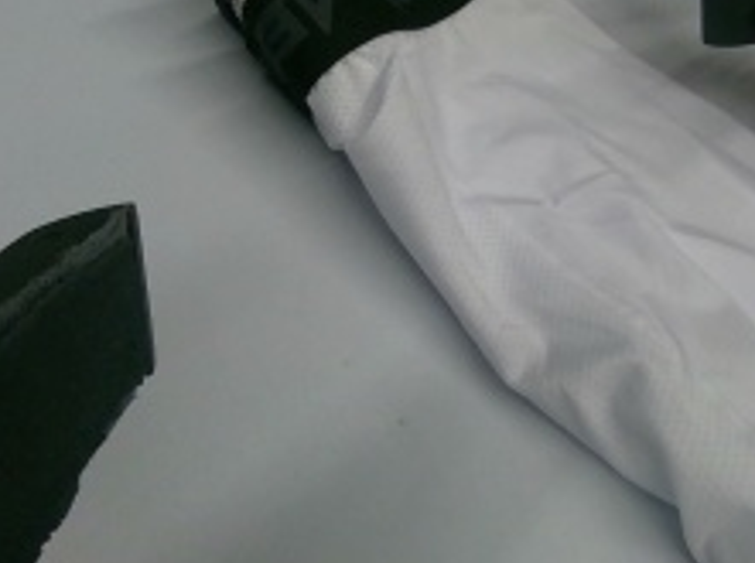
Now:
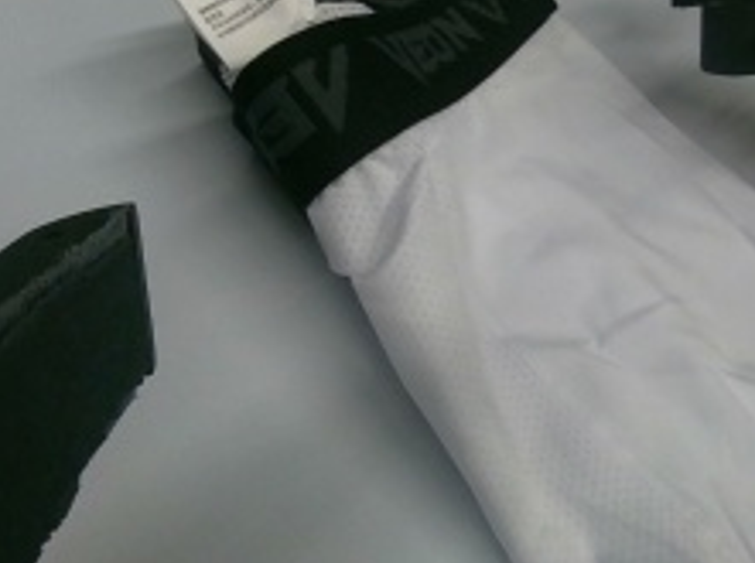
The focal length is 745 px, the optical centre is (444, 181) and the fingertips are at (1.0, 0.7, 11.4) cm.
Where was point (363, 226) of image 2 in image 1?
[350, 105]
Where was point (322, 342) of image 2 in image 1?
[323, 211]
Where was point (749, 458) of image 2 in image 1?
[680, 280]
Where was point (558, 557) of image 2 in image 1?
[517, 343]
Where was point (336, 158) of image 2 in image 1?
[326, 54]
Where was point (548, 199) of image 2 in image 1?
[512, 103]
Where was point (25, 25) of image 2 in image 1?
out of view
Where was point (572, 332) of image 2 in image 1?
[531, 194]
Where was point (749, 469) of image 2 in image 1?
[680, 287]
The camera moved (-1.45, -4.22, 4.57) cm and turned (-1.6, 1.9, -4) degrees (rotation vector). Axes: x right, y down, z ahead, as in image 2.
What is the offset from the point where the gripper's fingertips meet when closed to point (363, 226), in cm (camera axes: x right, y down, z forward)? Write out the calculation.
Same point in image 1: (350, 105)
Lens distortion: small
With the camera's turn undone = (350, 105) rotated by (1.6, -1.9, 4) degrees = (331, 76)
Parallax in y = 76 - 226 = -150 px
Pixels from centre = 76 - 181 = -105 px
Depth = (focal length * move down - pixels from centre * move ahead) / parallax = (745 * (-4.22) - (-105) * 4.57) / (-150) = (-3143.9 - (-479.85)) / (-150) = -2664.05 / (-150) = 17.8 cm
Right of the camera = (x - centre x) * depth / focal length = (363 - 444) * 17.8 / 745 = -1.9 cm
Down from the camera = (y - centre y) * depth / focal length = (226 - 181) * 17.8 / 745 = 1.1 cm
Offset = (right, down, depth) - fingertips = (-1.9, 1.1, 17.8) - (1.0, 0.7, 11.4) = (-2.9, 0.4, 6.4) cm
Would the fingertips close on that exact spot? no
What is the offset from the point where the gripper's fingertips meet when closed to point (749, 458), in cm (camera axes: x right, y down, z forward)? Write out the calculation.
Same point in image 1: (680, 280)
Lens distortion: small
With the camera's turn undone = (680, 280) rotated by (1.6, -1.9, 4) degrees = (646, 273)
Parallax in y = 273 - 458 = -185 px
Pixels from centre = 273 - 181 = 92 px
Depth = (focal length * move down - pixels from centre * move ahead) / parallax = (745 * (-4.22) - 92 * 4.57) / (-185) = (-3143.9 - 420.44) / (-185) = -3564.34 / (-185) = 19.3 cm
Right of the camera = (x - centre x) * depth / focal length = (749 - 444) * 19.3 / 745 = 7.9 cm
Down from the camera = (y - centre y) * depth / focal length = (458 - 181) * 19.3 / 745 = 7.2 cm
Offset = (right, down, depth) - fingertips = (7.9, 7.2, 19.3) - (1.0, 0.7, 11.4) = (6.9, 6.5, 7.9) cm
Would the fingertips close on that exact spot? no
